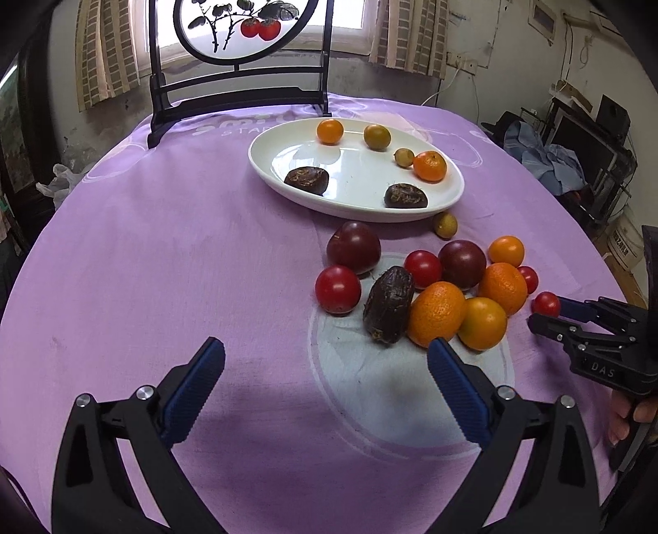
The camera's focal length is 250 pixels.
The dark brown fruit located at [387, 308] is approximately 2.6 cm in width.
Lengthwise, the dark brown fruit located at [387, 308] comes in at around 4.6 cm.
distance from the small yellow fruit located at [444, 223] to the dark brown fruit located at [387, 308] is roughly 13.2 cm
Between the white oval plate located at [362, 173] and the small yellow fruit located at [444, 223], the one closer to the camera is the small yellow fruit.
